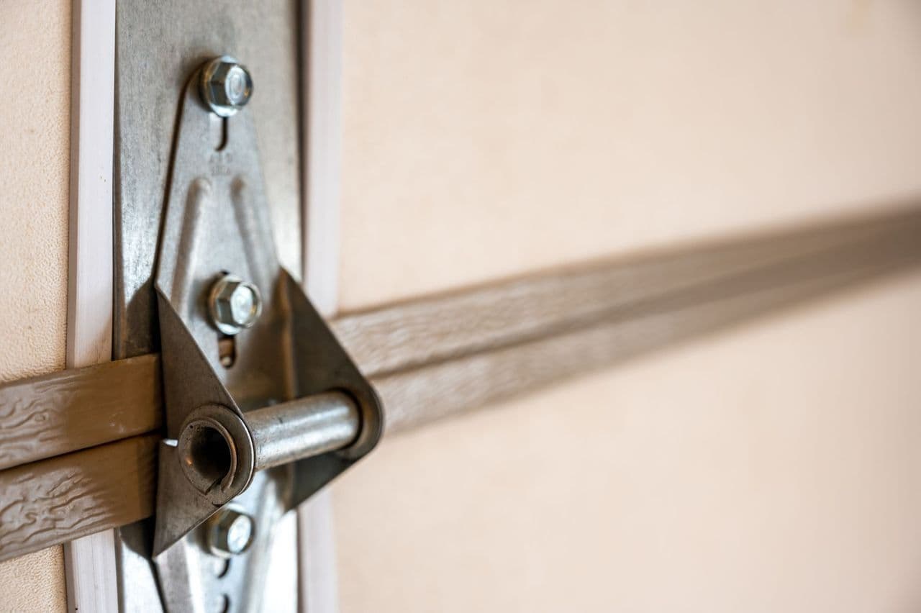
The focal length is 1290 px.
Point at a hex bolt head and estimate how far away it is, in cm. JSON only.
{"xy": [224, 85], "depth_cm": 29.6}
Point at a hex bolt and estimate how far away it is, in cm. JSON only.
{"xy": [234, 303], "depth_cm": 30.2}
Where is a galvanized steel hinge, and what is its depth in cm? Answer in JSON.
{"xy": [236, 365], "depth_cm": 31.3}
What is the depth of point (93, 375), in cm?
27.8
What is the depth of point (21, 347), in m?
0.274
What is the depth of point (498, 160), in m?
0.390
